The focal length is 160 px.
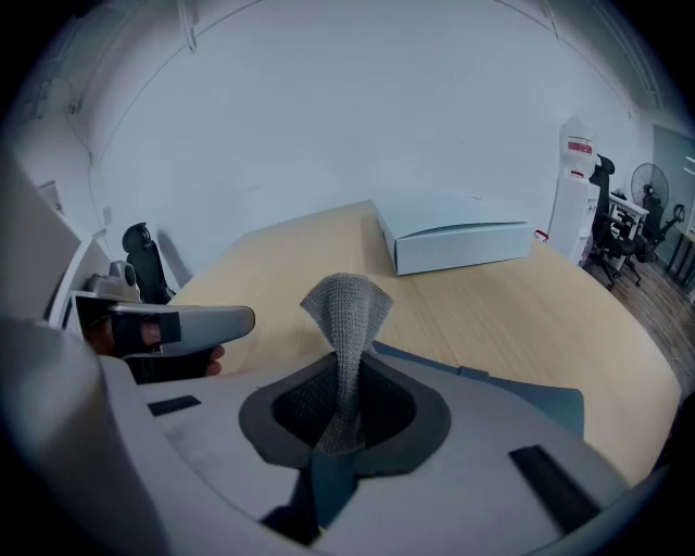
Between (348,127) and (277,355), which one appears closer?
(277,355)

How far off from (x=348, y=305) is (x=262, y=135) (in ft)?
3.19

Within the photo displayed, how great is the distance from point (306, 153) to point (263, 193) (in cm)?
31.2

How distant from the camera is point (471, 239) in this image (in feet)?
0.63

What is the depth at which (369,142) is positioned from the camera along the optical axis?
655 mm

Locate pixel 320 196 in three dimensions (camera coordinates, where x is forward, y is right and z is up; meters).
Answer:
(0.786, -0.156, 0.380)

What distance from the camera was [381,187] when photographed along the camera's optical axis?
0.76 metres

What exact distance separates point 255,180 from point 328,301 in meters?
0.94

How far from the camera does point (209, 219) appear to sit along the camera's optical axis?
828 mm

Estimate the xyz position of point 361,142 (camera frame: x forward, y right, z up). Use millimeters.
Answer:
(656, 44, 600)

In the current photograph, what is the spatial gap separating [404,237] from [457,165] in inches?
33.69

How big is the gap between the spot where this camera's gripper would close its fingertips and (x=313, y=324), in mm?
98

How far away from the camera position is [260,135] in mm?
617

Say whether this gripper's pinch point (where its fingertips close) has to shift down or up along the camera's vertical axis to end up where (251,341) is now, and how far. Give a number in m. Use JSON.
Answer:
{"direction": "down", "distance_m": 0.040}

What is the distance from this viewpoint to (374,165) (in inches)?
27.96

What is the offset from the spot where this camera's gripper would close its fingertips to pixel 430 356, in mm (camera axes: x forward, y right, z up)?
(24, 78, -25)

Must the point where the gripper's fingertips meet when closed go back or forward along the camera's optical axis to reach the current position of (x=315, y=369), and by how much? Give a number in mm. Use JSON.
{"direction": "back", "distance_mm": 29}

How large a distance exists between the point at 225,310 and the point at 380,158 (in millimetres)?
849

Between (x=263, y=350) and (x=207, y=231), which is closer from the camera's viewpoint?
(x=263, y=350)

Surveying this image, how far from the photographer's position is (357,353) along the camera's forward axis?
0.09 metres

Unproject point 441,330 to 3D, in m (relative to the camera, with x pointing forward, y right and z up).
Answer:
(0.149, 0.091, -0.061)

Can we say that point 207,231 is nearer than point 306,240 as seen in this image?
No

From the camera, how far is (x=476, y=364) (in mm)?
110

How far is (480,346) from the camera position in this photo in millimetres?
122

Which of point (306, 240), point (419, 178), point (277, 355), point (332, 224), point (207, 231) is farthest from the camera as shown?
point (207, 231)

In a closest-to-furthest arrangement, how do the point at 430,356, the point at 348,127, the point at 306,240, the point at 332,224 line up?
the point at 430,356
the point at 306,240
the point at 332,224
the point at 348,127

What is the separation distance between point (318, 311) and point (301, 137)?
0.88 metres
